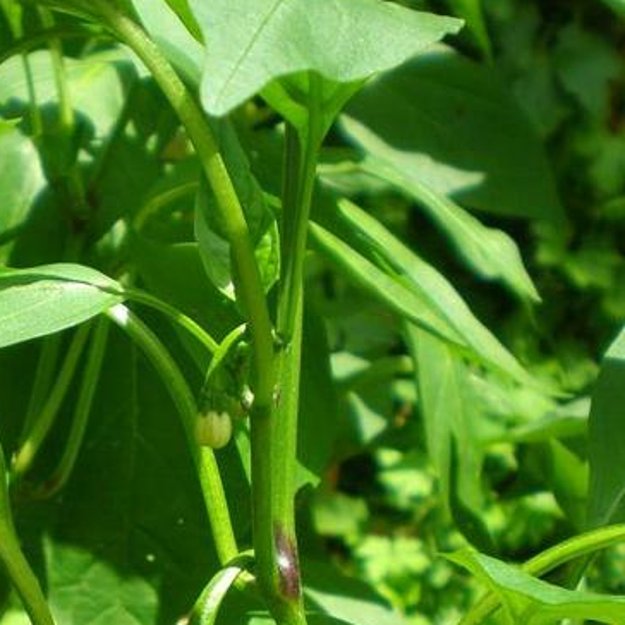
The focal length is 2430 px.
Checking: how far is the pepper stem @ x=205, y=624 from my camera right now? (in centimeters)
41.4 centimeters
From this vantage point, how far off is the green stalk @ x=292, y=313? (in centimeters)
40.4 centimeters
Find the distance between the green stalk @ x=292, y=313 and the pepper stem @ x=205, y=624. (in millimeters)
55 millimeters
